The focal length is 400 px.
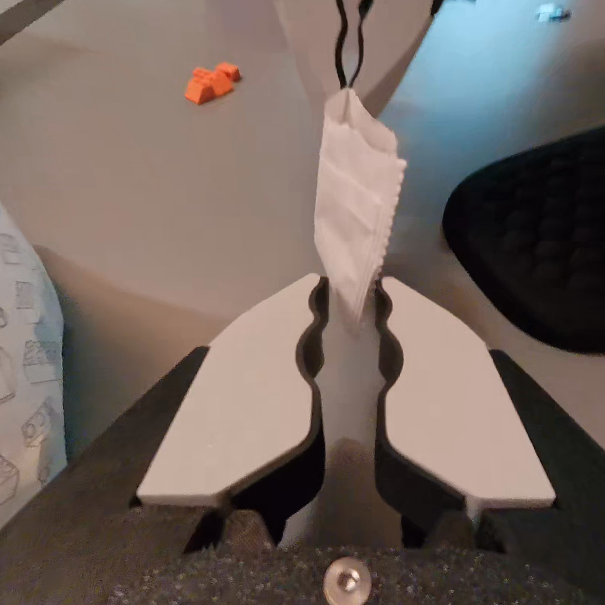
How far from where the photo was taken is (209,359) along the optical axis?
0.093 m

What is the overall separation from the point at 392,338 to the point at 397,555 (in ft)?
0.171

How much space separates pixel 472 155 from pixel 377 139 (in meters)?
0.159

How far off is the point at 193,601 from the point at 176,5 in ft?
1.778

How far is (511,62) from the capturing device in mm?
314

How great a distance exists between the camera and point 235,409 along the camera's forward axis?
0.080 meters

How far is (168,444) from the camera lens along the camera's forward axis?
0.074 metres

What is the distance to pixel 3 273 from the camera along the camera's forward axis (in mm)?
151

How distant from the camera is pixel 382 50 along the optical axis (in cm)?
15.0

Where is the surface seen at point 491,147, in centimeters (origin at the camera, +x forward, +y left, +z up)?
(25.5, -12.9, 10.5)

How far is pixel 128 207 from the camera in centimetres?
26.2

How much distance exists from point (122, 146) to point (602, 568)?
1.100 feet

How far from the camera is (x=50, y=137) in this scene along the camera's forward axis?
318mm

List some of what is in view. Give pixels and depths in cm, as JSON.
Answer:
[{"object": "small white paper bag", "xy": [355, 205], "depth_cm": 13.0}, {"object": "grey table", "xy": [110, 169], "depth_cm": 28.7}]

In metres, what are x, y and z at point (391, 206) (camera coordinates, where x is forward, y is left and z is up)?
(0.119, -0.028, 0.029)
